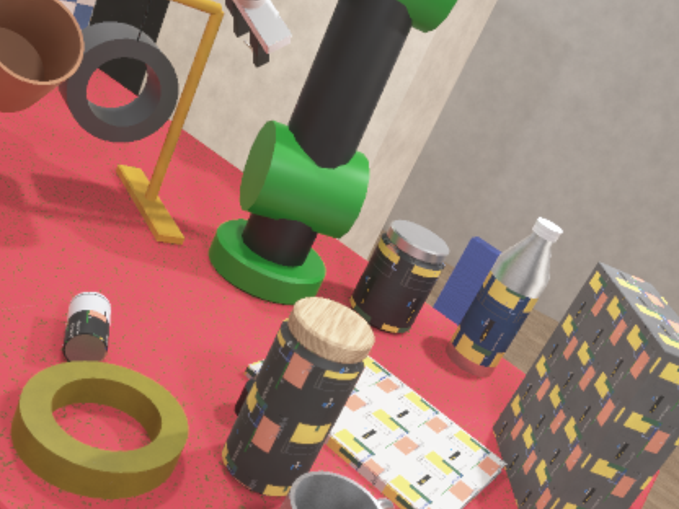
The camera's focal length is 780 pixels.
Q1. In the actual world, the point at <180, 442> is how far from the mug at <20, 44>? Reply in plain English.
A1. The direct distance between the point at <180, 442> and the mug at <20, 44> works out to 18.1 in.

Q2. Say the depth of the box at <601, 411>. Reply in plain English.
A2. Judging by eye, the box at <601, 411> is 24.9 in from the camera.

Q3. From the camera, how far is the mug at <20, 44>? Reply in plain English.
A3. The camera is separated from the mug at <20, 44> by 31.3 in.

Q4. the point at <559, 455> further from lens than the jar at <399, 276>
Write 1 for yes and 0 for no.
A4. 0

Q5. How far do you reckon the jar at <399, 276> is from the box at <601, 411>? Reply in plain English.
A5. Straight-line distance, the jar at <399, 276> to the box at <601, 411>: 11.6 in.

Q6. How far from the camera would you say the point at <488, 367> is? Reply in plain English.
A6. In this image, the depth of the point at <488, 367> is roughly 35.3 in.

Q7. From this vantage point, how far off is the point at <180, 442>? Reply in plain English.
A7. From the viewpoint of this photo, the point at <180, 442> is 21.9 in away.

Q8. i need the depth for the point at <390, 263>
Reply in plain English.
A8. The distance between the lens and the point at <390, 263> is 34.0 in.

